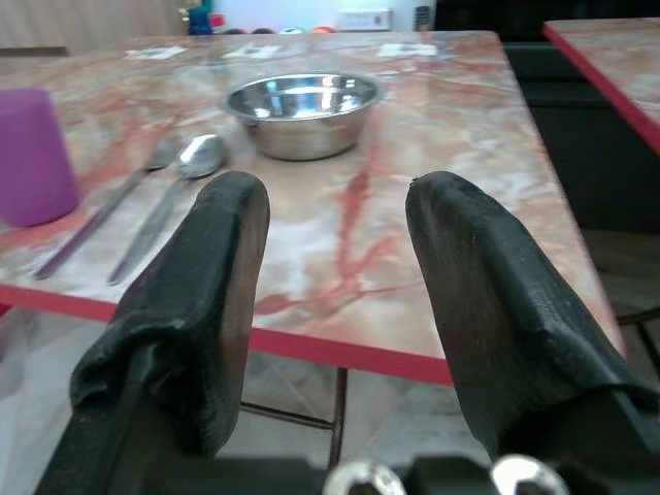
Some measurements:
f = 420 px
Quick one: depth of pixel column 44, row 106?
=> 28.6 centimeters
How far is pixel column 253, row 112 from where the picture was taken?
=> 39.2 centimeters
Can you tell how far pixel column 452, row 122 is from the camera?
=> 43.4 centimeters
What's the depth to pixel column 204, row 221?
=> 6.8 centimeters
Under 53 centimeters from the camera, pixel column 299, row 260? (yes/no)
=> yes
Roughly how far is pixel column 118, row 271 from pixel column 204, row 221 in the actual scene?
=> 21.7 centimeters
